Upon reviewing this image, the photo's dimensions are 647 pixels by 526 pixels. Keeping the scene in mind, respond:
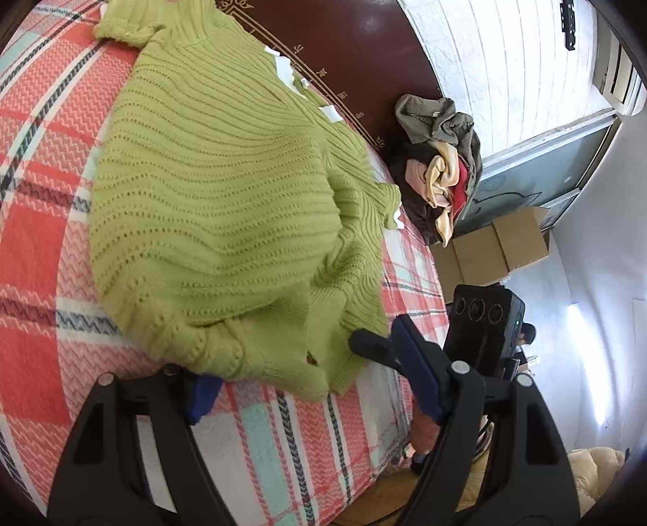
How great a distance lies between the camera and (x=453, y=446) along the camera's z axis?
42 millimetres

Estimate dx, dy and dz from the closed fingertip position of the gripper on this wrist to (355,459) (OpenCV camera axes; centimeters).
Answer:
(3.5, 13.6, 2.2)

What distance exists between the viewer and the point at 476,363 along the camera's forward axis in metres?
0.171

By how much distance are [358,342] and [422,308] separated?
0.363m

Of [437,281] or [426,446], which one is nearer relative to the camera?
[426,446]

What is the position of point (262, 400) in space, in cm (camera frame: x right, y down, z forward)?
(-2.8, 7.8, 11.6)

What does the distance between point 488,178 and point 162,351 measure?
3.893 feet

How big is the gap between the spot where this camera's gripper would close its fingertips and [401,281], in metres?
0.310

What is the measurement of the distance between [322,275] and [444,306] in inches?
26.81

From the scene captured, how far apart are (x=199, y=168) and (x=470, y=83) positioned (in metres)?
0.694

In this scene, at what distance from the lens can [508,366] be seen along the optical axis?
148 millimetres

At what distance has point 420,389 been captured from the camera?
0.077 meters

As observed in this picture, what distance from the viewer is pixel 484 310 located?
187mm

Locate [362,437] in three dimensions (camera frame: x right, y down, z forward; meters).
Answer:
(0.042, 0.159, 0.171)

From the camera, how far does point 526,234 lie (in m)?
1.029

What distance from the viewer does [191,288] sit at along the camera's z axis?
9.4cm

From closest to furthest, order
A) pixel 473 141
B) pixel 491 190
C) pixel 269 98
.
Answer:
pixel 269 98 < pixel 473 141 < pixel 491 190

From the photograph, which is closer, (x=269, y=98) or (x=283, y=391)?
(x=283, y=391)

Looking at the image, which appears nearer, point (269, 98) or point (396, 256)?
point (269, 98)

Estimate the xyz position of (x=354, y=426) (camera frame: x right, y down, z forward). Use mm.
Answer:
(34, 142, 169)

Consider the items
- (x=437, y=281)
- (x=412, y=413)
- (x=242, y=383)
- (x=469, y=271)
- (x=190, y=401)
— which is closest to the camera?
(x=190, y=401)

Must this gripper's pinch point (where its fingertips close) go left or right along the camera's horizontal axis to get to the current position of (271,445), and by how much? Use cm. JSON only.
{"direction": "left", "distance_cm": 2.3}

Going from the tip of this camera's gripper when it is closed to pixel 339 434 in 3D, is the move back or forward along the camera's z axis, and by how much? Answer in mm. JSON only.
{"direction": "forward", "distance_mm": 21}

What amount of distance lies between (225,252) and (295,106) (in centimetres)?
21.8

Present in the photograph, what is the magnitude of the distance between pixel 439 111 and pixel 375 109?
0.157 meters

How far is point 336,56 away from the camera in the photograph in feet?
1.173

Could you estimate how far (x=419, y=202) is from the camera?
0.594 metres
